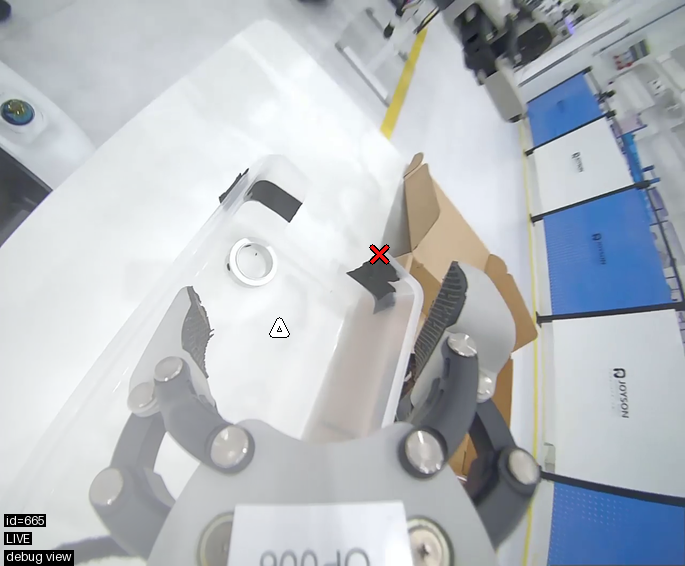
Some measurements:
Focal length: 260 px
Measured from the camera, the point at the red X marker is 23.7 cm away.
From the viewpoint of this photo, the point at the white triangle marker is 26.5 cm away.
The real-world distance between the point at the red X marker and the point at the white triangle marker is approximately 12.5 cm.
